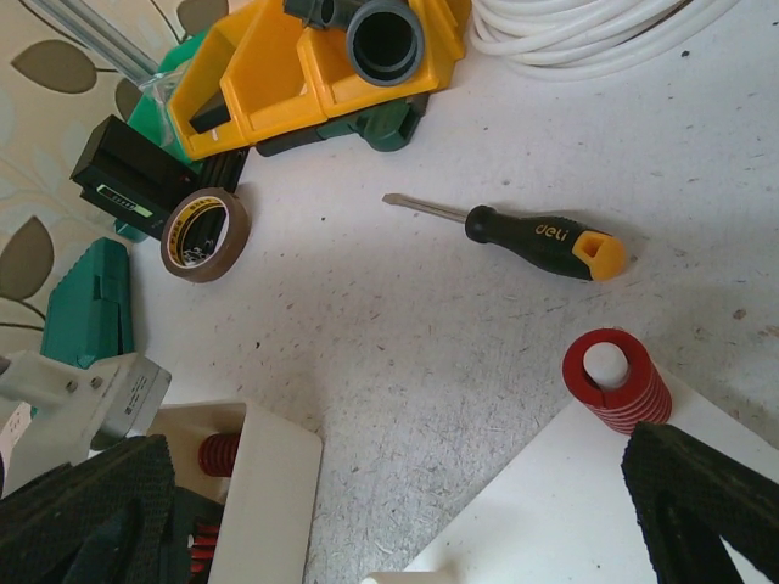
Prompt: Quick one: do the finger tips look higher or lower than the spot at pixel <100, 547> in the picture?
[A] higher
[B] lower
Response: [A]

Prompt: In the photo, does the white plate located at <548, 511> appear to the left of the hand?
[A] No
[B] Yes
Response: [A]

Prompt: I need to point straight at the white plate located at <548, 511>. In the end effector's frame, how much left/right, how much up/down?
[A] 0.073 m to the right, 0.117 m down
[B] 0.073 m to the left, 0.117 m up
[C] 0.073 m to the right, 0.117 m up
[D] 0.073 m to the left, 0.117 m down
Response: [A]

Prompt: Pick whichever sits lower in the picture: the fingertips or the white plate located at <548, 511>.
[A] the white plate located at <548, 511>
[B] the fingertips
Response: [A]

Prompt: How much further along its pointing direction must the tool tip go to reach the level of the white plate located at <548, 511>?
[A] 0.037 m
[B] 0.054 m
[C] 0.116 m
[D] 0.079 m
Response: [D]

